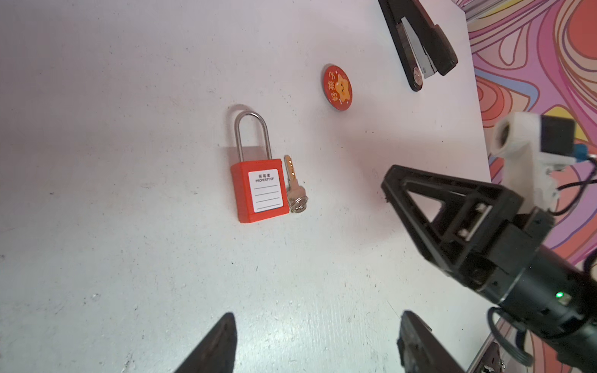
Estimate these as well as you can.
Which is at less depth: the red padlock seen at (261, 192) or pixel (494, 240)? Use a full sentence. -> Of the red padlock seen at (261, 192) and pixel (494, 240), the lower depth value goes to pixel (494, 240).
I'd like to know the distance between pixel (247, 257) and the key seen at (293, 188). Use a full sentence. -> Measured point to point, pixel (247, 257) and the key seen at (293, 188) are 7.2 centimeters apart.
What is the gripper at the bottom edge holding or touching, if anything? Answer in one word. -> Nothing
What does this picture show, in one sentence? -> It shows a light-coloured table with a red padlock, a key, a round red disc and a black stapler on it, with a black robot gripper coming in from the right.
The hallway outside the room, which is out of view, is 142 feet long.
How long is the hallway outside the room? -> The hallway is 142 feet long.
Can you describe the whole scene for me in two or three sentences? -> A red padlock with a white label lies on a pale tabletop with a key beside it, and a round red disc with yellow markings and a black stapler are farther back. A black robot gripper with a white part and cables reaches in from the right. Beyond the table's edge is a colourful surface with swirling patterns, and two blurry dark fingers show at the bottom.
